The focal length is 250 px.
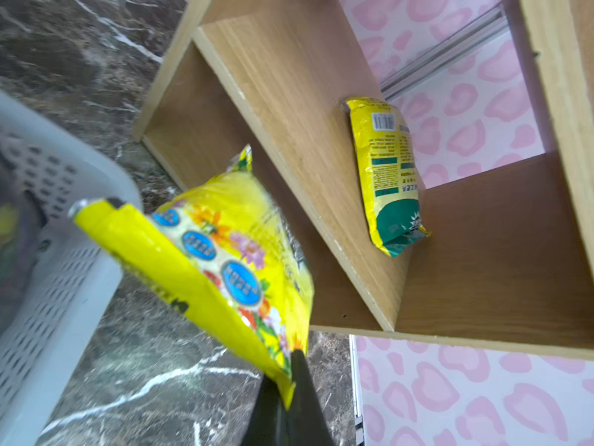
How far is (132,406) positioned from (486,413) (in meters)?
0.513

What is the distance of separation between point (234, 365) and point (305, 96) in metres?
0.304

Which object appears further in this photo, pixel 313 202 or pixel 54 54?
pixel 54 54

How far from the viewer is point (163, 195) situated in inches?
11.59

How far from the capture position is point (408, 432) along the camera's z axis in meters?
0.487

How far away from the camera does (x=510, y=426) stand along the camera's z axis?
0.398 metres

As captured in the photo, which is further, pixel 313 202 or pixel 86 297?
pixel 313 202

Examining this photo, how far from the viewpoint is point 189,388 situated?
271 millimetres

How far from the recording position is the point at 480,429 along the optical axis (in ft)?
1.379

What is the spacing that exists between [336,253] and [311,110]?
5.09 inches

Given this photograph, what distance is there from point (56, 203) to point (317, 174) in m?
0.219

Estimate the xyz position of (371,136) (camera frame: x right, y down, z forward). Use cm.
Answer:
(7.5, -8.3, 26.1)

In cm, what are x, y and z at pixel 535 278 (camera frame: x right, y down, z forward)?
(20.5, 4.5, 22.8)

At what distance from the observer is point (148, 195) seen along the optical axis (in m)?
0.282

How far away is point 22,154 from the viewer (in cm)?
15.8

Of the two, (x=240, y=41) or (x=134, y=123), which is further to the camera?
(x=134, y=123)

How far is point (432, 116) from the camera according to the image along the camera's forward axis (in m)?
0.545

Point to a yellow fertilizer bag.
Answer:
(233, 247)
